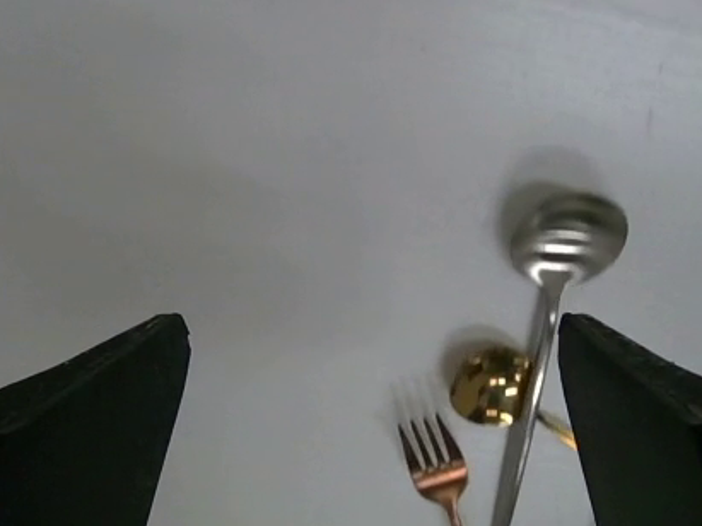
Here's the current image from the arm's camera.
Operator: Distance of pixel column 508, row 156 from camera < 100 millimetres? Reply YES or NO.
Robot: NO
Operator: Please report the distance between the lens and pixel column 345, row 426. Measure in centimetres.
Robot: 31.5 centimetres
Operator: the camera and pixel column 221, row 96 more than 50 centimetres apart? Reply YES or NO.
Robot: NO
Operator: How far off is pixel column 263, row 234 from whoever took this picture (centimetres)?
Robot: 28.9 centimetres
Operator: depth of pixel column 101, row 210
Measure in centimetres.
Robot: 28.6 centimetres
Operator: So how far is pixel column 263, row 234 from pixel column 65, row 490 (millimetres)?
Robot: 196 millimetres
